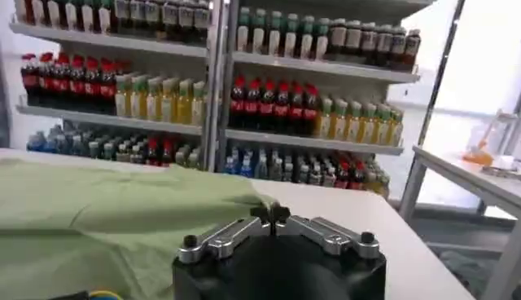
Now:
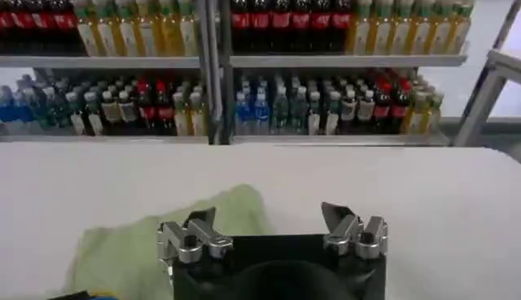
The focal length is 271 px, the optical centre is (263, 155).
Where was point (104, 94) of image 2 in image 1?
[120, 146]
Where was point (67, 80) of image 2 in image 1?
[92, 132]
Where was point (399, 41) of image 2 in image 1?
[352, 133]
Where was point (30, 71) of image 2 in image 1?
[60, 122]
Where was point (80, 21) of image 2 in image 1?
[118, 92]
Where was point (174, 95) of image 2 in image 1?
[176, 153]
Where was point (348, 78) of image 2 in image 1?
[317, 157]
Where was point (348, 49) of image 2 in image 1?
[315, 134]
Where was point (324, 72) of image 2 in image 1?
[298, 150]
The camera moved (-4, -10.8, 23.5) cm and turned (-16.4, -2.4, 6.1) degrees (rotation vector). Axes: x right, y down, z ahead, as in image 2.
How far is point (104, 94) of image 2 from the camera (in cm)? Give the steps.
In image 1: (120, 146)
Lens distortion: small
Corrected for the turn = (120, 146) rotated by (16.4, 2.4, -6.1) degrees = (124, 82)
Shift in x = 124 - 104 = 20 px
Pixels from centre = 124 - 263 = -139 px
Depth = (focal length × move right - pixels from centre × move ahead) / shift = (271 × (-4) - (-139) × 23.5) / 20 = (-1084 - (-3266.5)) / 20 = 2182.5 / 20 = 109.1 cm
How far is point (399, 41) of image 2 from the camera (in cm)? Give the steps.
In image 1: (352, 133)
Lens distortion: small
Corrected for the turn = (352, 133) rotated by (16.4, 2.4, -6.1) degrees = (364, 39)
Shift in x = 364 - 399 = -35 px
Pixels from centre = 364 - 263 = 101 px
Depth = (focal length × move right - pixels from centre × move ahead) / shift = (271 × (-4) - 101 × 23.5) / (-35) = (-1084 - 2373.5) / (-35) = -3457.5 / (-35) = 98.8 cm
